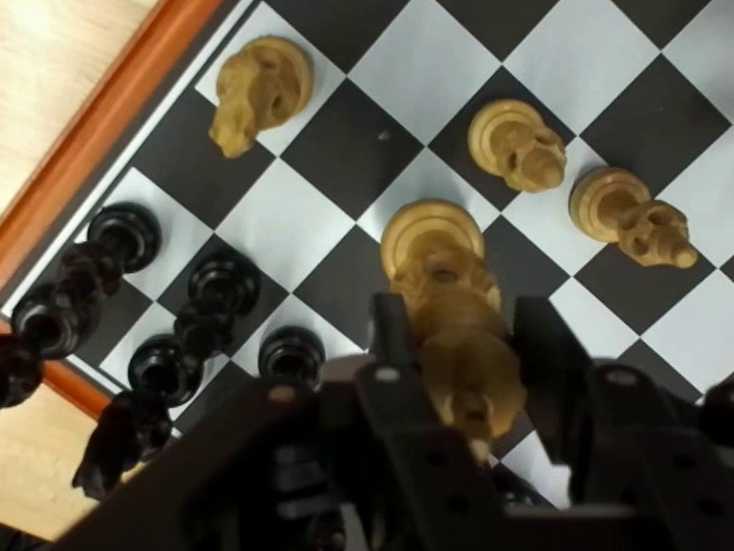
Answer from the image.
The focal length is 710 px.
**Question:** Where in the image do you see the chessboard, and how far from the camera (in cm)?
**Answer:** (99, 107), 26.6 centimeters

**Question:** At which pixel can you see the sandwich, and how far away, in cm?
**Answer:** This image doesn't seem to have a sandwich in it.

